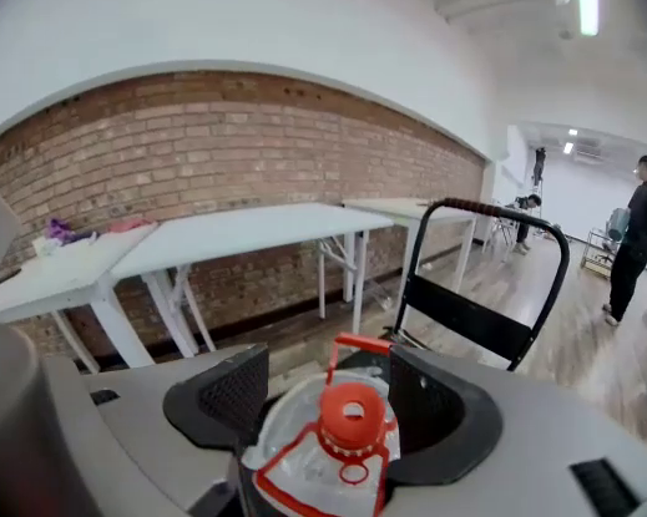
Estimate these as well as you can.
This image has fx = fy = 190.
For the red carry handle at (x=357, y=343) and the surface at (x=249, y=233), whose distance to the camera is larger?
the surface at (x=249, y=233)
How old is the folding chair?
Can't tell from the photo.
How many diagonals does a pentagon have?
A pentagon has five diagonals.
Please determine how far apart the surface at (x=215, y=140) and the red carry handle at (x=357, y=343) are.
approx. 99.0 cm
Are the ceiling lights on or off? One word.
On
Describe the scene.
A gripper holds a clear and red plastic item in a bright room with a wood-look floor. White tables stand along a brick wall, with a black-framed chair nearby. A few people are in the background on the right.
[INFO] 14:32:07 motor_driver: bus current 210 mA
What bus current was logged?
The logged bus current was 210 mA.
